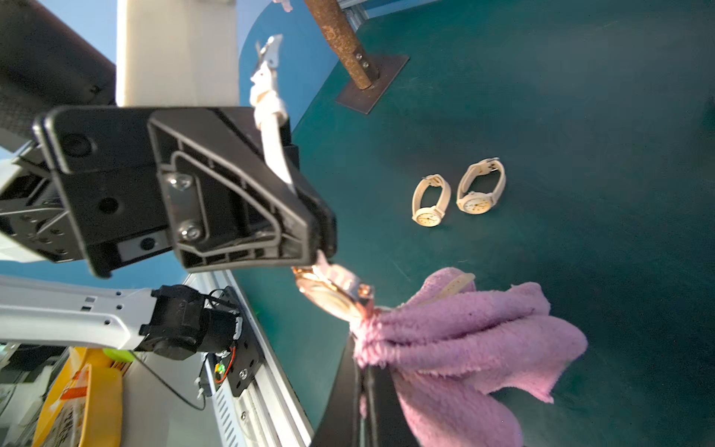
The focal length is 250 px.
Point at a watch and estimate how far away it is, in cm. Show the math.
Position in the image: (477, 202)
Endpoints: (468, 213), (495, 158)
Span in pixels = sqrt((495 - 468)**2 + (213 - 158)**2) = 61 px
Real span ~ 7.4 cm
Distance = focal length * real span / span in pixels = 250 * 7.4 / 61 = 30.3 cm
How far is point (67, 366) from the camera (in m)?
0.73
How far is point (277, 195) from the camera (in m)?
0.08
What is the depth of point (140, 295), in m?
0.35
